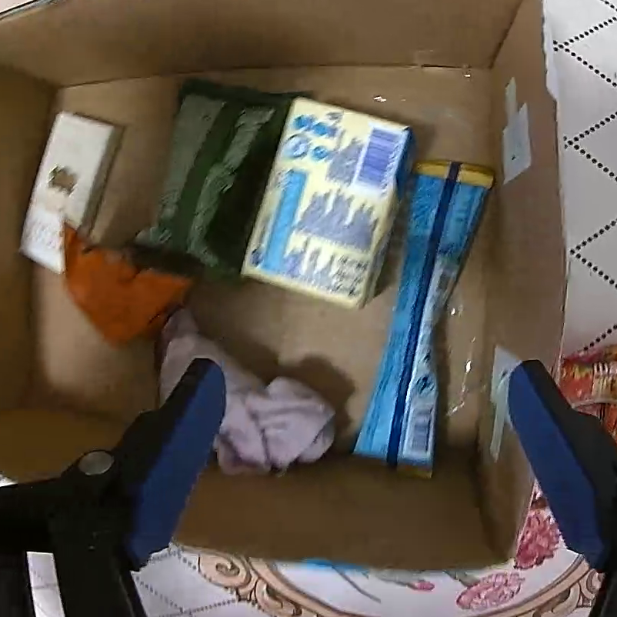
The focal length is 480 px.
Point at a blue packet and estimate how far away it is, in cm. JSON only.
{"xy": [426, 304], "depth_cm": 23.6}
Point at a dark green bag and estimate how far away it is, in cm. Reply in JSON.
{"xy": [214, 175], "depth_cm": 23.9}
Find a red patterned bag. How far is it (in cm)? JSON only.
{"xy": [603, 375], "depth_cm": 23.7}
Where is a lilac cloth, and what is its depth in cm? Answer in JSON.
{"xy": [268, 421], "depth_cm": 22.7}
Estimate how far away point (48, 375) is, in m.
0.283
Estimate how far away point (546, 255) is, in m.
0.174
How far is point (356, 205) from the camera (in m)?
0.225
